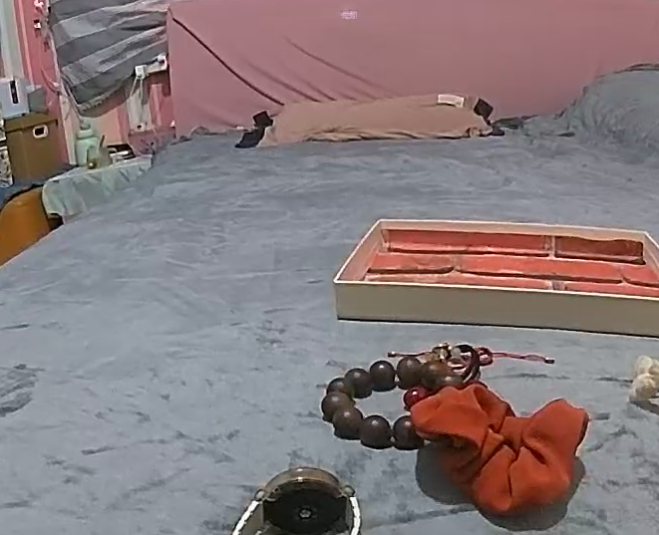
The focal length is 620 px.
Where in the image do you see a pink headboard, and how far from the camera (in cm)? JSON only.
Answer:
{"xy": [439, 43], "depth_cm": 204.3}

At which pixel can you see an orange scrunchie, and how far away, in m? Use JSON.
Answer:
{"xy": [503, 446], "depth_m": 0.300}

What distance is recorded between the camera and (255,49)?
2098mm

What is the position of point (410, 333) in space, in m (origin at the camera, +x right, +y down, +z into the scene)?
(0.068, 0.055, 0.515)

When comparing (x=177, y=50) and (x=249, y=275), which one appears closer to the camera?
(x=249, y=275)

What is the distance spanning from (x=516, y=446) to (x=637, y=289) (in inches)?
14.73

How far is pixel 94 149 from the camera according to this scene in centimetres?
218.0

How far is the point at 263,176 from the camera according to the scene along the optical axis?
130.0 cm

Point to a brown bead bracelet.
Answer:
(374, 401)

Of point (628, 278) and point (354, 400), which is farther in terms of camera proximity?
point (628, 278)

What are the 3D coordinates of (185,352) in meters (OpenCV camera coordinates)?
(-0.122, 0.070, 0.509)

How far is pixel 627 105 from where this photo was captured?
1.651 metres

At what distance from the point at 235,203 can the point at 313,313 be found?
1.757 ft

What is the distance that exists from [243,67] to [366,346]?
5.986 ft

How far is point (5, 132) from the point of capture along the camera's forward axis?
2.032 metres

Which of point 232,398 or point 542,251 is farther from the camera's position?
point 542,251

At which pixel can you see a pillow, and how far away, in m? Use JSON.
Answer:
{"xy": [374, 120], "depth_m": 1.916}

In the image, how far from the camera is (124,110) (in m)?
2.286

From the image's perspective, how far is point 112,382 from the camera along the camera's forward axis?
0.462 m

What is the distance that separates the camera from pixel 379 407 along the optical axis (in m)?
0.404

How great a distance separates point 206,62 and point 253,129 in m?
0.366
